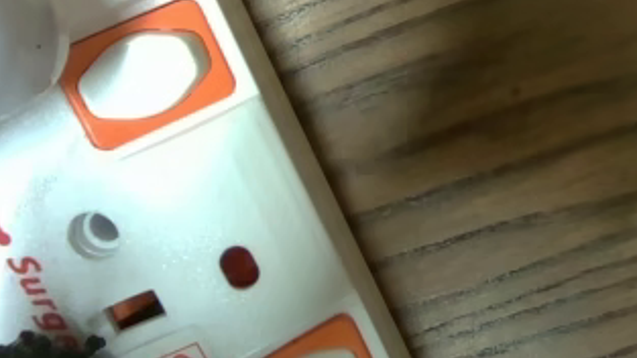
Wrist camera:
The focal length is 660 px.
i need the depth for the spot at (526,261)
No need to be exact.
12 cm.
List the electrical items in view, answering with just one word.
Socket
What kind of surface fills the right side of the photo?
It is a brown surface with a wood grain.
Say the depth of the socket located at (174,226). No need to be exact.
10 cm.
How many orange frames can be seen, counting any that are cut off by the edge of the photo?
There are two orange frames.
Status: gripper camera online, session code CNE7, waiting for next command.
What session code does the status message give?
The session code is CNE7.
